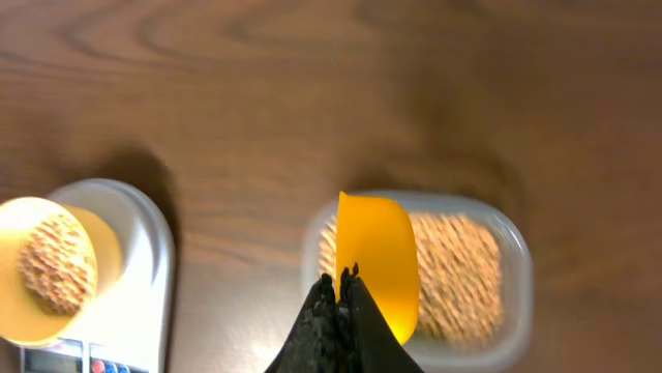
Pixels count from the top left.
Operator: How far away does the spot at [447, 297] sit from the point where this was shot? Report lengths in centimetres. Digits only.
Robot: 25.7
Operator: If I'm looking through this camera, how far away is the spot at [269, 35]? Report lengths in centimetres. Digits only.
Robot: 34.8
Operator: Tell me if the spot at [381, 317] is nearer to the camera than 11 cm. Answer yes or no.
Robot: Yes
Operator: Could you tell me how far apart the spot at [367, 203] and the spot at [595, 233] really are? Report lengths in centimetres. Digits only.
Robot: 28.1
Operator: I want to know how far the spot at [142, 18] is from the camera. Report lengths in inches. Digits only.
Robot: 14.5
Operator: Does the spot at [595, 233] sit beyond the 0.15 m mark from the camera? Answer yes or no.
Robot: Yes
